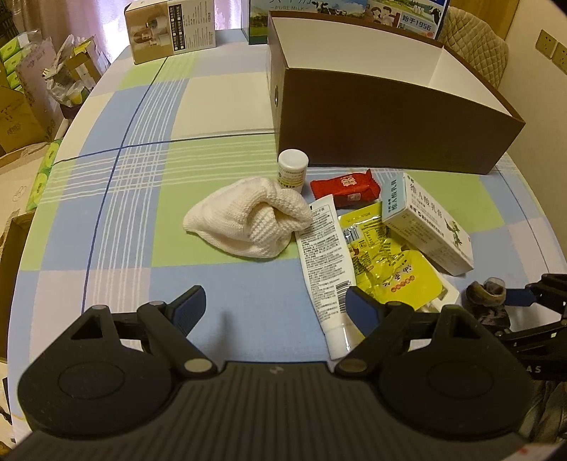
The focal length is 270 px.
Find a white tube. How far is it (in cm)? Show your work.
Pixel: (327, 268)
Endpoints: (305, 285), (353, 270)
Apparent span = √((353 - 305)² + (285 - 270)²) = 50 px
Real span ≈ 4.1 cm
Distance = focal length × real span / apparent span = 270 × 4.1 / 50 = 22.1 cm
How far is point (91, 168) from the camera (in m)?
0.279
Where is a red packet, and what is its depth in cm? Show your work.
Pixel: (351, 189)
Endpoints: (314, 197), (378, 184)
Apparent span = √((378 - 314)² + (197 - 184)²) = 65 px
Real span ≈ 6.5 cm
Distance = focal length × real span / apparent span = 270 × 6.5 / 65 = 27.0 cm
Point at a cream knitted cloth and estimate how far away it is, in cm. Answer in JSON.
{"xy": [251, 218], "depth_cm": 19.9}
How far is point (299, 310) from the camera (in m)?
0.209
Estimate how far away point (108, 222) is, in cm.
24.0
